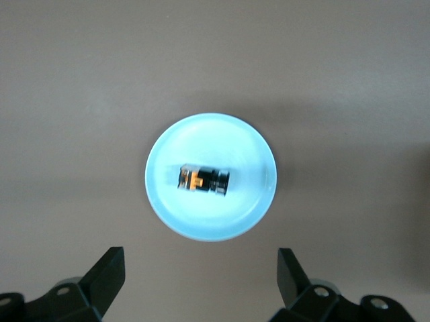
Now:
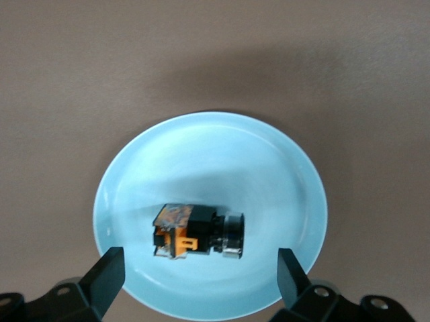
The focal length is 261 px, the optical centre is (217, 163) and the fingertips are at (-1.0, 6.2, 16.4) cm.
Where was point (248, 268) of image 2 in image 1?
[229, 205]
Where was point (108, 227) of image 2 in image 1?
[152, 172]
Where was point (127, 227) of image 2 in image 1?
[162, 174]
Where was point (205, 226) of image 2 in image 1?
[207, 175]
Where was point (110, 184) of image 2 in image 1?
[158, 147]
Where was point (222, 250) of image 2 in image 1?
[215, 190]
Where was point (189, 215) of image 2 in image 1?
[200, 167]
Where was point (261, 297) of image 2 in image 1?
[235, 226]
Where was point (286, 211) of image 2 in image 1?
[254, 177]
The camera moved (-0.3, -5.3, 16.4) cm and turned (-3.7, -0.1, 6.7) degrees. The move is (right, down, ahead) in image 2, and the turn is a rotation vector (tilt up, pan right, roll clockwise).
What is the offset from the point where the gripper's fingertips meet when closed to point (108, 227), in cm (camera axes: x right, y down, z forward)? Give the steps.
In image 1: (152, 172)
Lens distortion: small
Without the rotation = (152, 172) rotated by (3.7, 0.1, -6.7) degrees = (153, 163)
Parallax in y = 163 - 227 = -64 px
Pixels from centre = 163 - 163 = 0 px
Depth = (focal length * move down - pixels from centre * move ahead) / parallax = (261 * (-5.3) - 0 * 16.4) / (-64) = (-1383.3 - 0) / (-64) = -1383.3 / (-64) = 21.6 cm
Right of the camera = (x - centre x) * depth / focal length = (108 - 217) * 21.6 / 261 = -9.0 cm
Down from the camera = (y - centre y) * depth / focal length = (227 - 163) * 21.6 / 261 = 5.3 cm
Offset = (right, down, depth) - fingertips = (-9.0, 5.3, 21.6) - (-1.0, 6.2, 16.4) = (-8.0, -0.9, 5.2) cm
If I closed now, would that point be between the fingertips? no
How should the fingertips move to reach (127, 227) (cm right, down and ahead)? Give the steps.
In image 1: (162, 174)
Lens distortion: small
Without the rotation = (162, 174) rotated by (3.7, 0.1, -6.7) degrees = (163, 163)
Parallax in y = 163 - 227 = -64 px
Pixels from centre = 163 - 163 = 0 px
Depth = (focal length * move down - pixels from centre * move ahead) / parallax = (261 * (-5.3) - 0 * 16.4) / (-64) = (-1383.3 - 0) / (-64) = -1383.3 / (-64) = 21.6 cm
Right of the camera = (x - centre x) * depth / focal length = (127 - 217) * 21.6 / 261 = -7.4 cm
Down from the camera = (y - centre y) * depth / focal length = (227 - 163) * 21.6 / 261 = 5.3 cm
Offset = (right, down, depth) - fingertips = (-7.4, 5.3, 21.6) - (-1.0, 6.2, 16.4) = (-6.4, -0.9, 5.2) cm
If I closed now, would that point be between the fingertips? no
